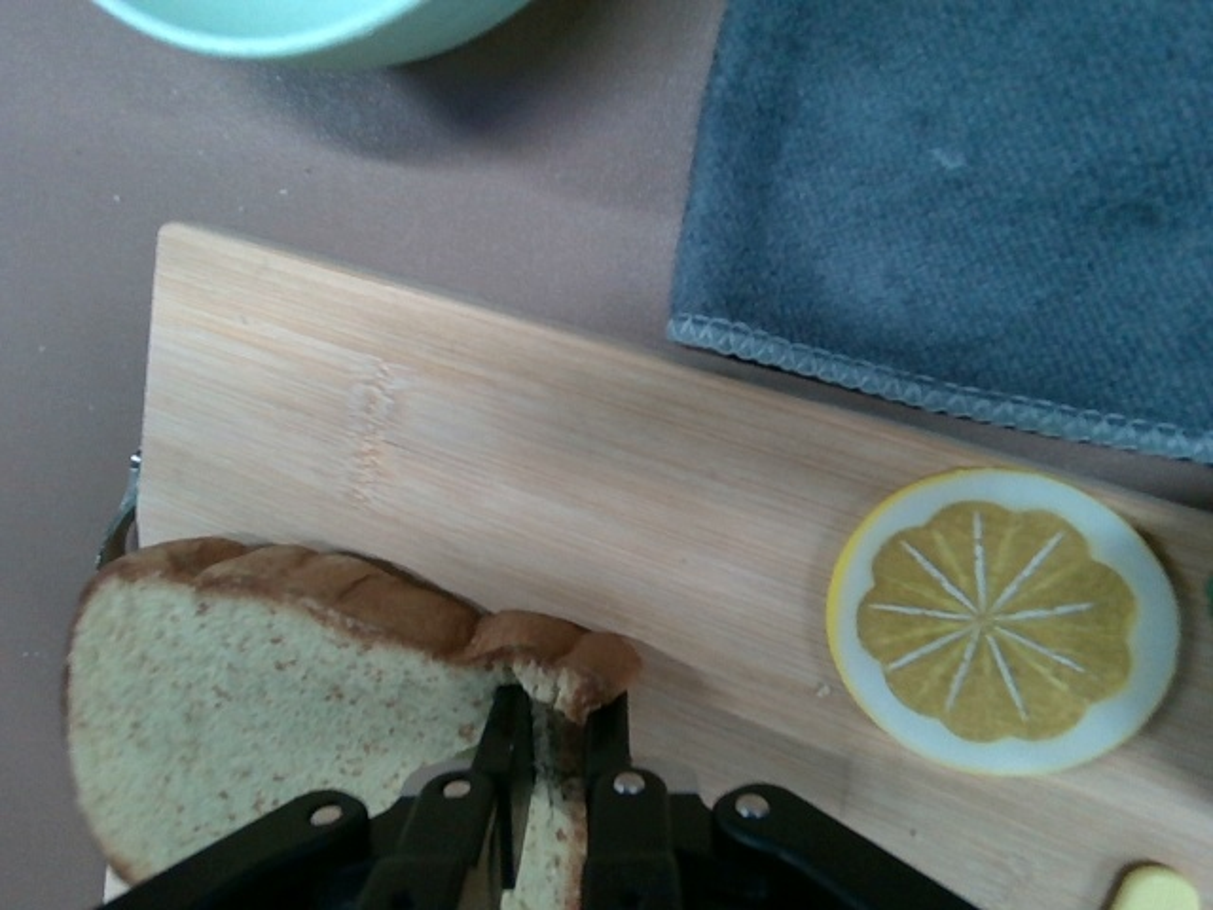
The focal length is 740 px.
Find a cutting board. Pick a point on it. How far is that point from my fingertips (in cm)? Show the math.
Where the fingertips would meet: pixel (562, 725), depth ~ 16.4 cm
Cutting board: pixel (599, 484), depth ~ 15.7 cm
Ahead = object depth - fingertip depth = 15.7 - 16.4 = -0.7 cm
Right of the fingertips ~ 0.8 cm
Down from the fingertips ~ -5.4 cm
Distance = sqrt(ahead**2 + right**2 + down**2) = sqrt((-0.7)**2 + 0.8**2 + (-5.4)**2) = 5.5 cm
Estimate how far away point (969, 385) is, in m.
0.138
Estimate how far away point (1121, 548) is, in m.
0.126
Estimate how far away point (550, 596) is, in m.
0.164
